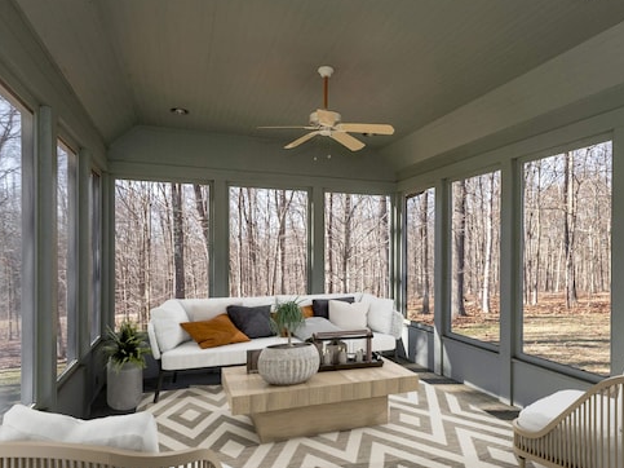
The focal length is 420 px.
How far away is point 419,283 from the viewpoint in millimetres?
5600

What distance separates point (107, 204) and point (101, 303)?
1118 mm

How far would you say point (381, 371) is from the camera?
11.3 ft

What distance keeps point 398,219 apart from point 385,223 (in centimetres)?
19

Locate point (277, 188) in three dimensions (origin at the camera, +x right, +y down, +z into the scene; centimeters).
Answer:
(-46, -60, 562)

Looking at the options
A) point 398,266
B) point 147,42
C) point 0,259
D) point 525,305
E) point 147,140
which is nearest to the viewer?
point 0,259

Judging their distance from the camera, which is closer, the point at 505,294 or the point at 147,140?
the point at 505,294

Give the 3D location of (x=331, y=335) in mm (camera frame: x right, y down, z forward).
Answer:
(165, 866, 3523)

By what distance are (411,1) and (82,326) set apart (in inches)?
141

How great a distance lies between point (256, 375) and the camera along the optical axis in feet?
11.0

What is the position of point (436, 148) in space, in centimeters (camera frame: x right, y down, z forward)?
(144, -99, 497)

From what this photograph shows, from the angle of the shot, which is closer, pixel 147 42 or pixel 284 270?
pixel 147 42

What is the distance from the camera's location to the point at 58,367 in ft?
10.1

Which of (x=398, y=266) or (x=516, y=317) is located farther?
(x=398, y=266)

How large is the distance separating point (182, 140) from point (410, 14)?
129 inches

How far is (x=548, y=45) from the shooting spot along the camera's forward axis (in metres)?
3.03

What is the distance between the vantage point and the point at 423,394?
162 inches

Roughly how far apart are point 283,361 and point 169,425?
120 cm

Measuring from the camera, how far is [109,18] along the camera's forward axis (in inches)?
107

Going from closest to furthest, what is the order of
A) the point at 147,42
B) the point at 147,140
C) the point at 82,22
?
the point at 82,22 → the point at 147,42 → the point at 147,140

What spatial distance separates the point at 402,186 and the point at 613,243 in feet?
9.91

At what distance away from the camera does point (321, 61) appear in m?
3.35

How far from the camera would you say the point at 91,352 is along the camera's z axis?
13.0 feet
